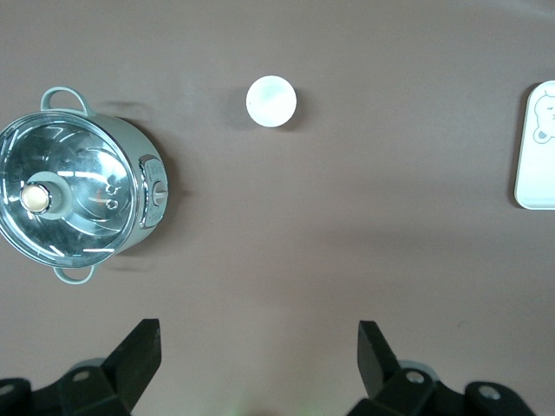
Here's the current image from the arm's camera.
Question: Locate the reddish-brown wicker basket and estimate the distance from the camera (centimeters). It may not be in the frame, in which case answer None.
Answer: None

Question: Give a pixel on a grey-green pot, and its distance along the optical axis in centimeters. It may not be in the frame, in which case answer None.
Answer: column 74, row 195, 50.1 cm

